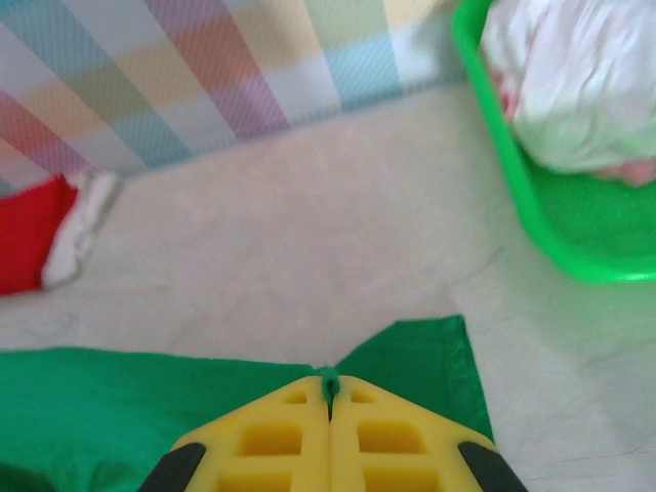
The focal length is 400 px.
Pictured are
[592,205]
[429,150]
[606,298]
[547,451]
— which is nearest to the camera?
[547,451]

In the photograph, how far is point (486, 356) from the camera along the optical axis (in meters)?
0.354

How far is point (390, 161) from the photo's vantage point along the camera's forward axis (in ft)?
1.622

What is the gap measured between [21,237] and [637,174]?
80.0cm

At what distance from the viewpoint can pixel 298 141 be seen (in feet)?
1.850

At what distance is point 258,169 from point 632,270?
1.438 ft

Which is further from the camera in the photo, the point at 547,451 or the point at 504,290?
the point at 504,290

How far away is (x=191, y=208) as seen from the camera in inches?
22.46

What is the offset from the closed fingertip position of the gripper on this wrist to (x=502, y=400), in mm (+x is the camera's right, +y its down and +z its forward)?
(148, 92, 241)

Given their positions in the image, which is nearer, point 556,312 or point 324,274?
point 556,312

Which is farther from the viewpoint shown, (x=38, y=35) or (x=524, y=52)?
(x=38, y=35)

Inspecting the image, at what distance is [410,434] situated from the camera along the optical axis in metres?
0.069

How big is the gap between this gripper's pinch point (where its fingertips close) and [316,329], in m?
0.330

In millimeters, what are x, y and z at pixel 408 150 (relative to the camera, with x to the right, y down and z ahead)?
(105, -119, 494)

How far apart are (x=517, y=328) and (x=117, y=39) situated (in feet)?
1.850

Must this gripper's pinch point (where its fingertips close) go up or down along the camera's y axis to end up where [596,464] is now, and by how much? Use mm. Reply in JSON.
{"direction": "down", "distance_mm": 125}

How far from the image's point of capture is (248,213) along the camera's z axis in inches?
20.86

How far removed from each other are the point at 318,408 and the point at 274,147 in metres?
0.535

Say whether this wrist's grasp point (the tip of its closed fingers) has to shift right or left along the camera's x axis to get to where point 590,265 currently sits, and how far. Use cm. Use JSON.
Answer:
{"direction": "right", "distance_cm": 18.7}

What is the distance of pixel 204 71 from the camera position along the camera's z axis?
1.778 feet

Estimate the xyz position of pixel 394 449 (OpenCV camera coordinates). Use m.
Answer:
(0.013, 0.036, 0.071)

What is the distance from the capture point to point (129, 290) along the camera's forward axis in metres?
0.532

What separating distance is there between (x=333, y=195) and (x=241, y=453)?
443mm

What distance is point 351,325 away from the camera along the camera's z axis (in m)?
0.408

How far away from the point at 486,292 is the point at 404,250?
0.305 ft

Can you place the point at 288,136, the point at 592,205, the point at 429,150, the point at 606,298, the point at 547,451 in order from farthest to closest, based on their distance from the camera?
the point at 288,136
the point at 429,150
the point at 592,205
the point at 606,298
the point at 547,451

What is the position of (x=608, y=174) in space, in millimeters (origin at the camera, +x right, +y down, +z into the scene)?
(273, -70, 382)
